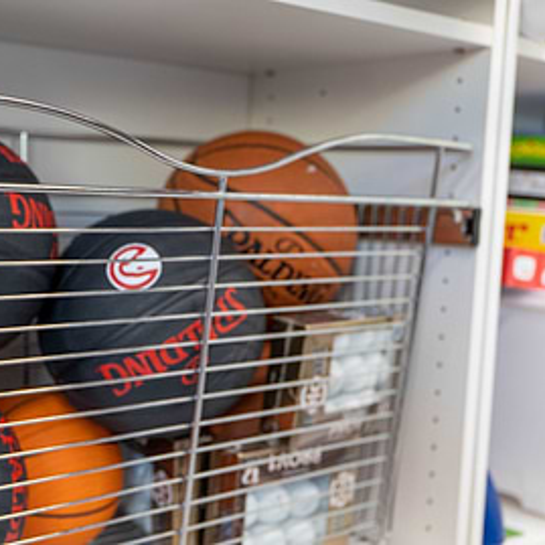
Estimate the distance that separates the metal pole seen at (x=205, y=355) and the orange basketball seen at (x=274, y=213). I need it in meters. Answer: roughly 0.26 m
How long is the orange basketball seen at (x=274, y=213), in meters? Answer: roughly 0.23 m
